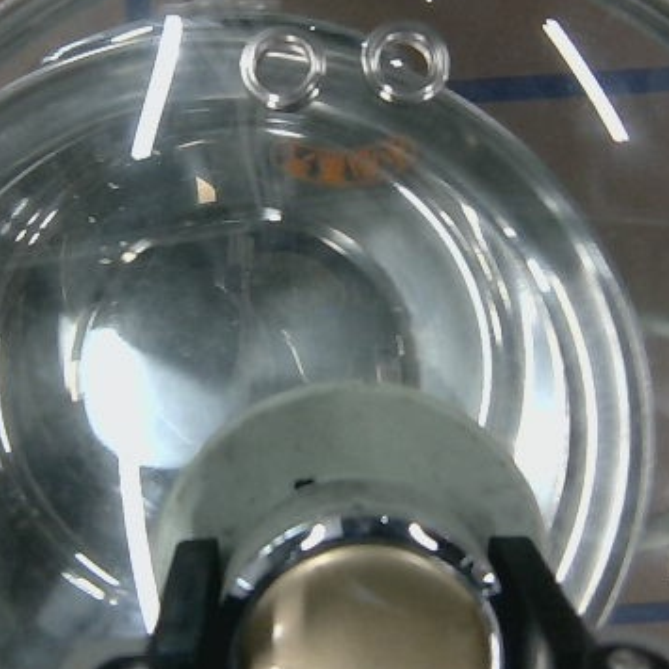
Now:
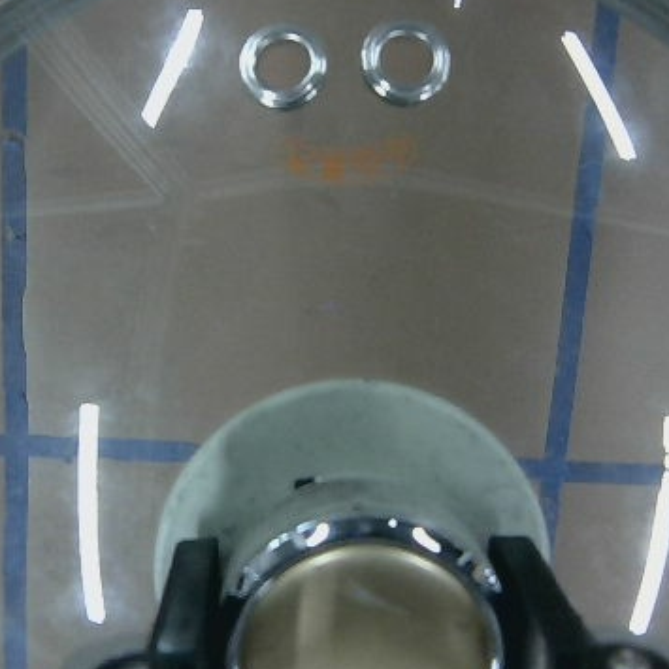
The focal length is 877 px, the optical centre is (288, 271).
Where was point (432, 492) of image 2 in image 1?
moved
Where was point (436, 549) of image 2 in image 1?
moved
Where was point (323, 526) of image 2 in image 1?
moved
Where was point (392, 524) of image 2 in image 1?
moved
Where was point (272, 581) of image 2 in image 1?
moved
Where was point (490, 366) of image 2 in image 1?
out of view
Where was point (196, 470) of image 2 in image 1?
moved
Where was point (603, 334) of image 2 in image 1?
out of view
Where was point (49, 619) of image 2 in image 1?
out of view
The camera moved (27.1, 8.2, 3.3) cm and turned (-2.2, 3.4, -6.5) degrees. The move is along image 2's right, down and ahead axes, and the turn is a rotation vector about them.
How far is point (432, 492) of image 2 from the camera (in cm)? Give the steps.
In image 1: it moved, so can't triangulate
Estimated depth ≈ 15.6 cm
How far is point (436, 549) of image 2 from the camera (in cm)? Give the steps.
In image 1: it moved, so can't triangulate
Estimated depth ≈ 13.5 cm
